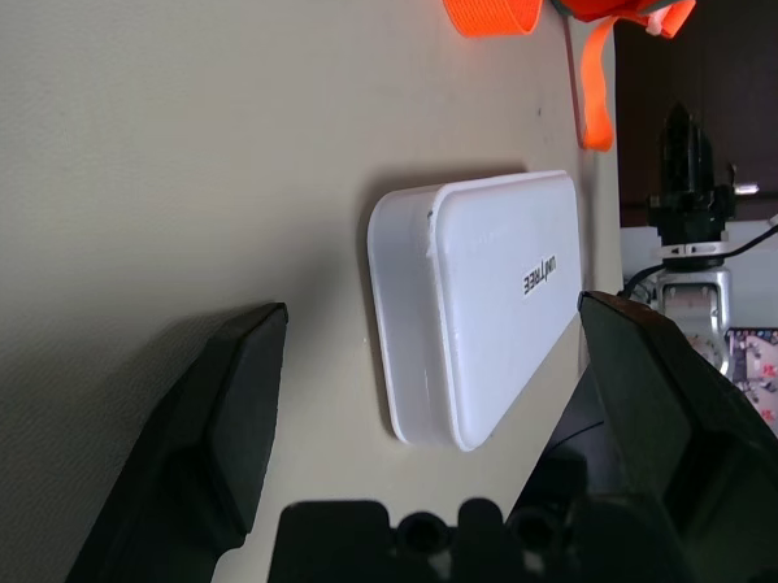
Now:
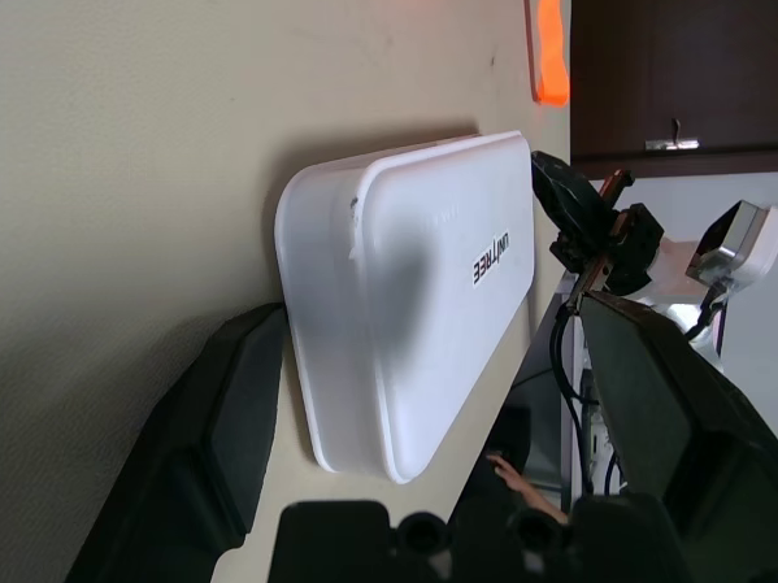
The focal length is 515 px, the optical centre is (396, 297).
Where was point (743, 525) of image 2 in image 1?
on the gripper
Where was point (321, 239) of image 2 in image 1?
[400, 255]
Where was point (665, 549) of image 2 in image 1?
on the gripper
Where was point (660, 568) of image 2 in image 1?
on the gripper
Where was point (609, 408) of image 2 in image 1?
on the gripper
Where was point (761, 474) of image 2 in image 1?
on the gripper
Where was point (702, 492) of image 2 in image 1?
on the gripper
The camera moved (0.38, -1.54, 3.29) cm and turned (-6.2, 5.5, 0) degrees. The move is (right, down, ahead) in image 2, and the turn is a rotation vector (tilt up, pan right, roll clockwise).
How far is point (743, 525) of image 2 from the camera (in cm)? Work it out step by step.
Match in image 1: it moves with the camera, so can't triangulate
Depth: about 7.0 cm
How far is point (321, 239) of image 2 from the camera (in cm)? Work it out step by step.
Match in image 1: (400, 255)
Lens distortion: small
Without the rotation = (400, 255) rotated by (6.2, -5.5, 0) degrees = (350, 198)
Shift in y = 198 - 239 = -41 px
Pixels from centre = 198 - 297 = -99 px
Depth = (focal length * move down - pixels from centre * move ahead) / shift = (515 * (-1.54) - (-99) * 3.29) / (-41) = (-793.1 - (-325.71)) / (-41) = -467.39 / (-41) = 11.4 cm
